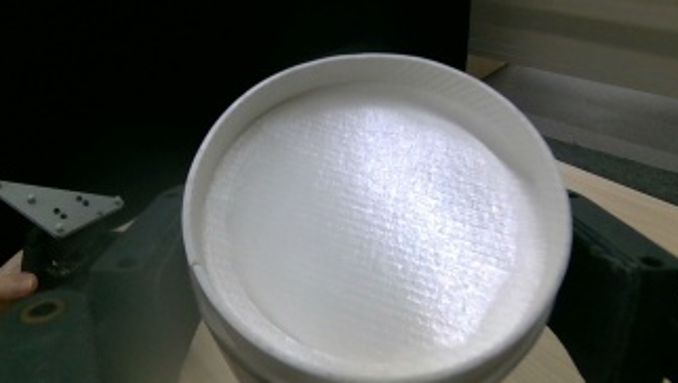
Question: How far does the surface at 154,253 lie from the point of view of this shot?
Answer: It's 0.070m away.

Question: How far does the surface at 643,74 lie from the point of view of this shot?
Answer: It's 1.495m away.

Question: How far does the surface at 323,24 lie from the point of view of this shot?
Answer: It's 1.123m away.

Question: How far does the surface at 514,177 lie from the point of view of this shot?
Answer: It's 0.081m away.

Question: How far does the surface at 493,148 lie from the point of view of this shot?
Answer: It's 0.084m away.

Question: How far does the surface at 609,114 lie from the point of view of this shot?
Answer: It's 1.876m away.

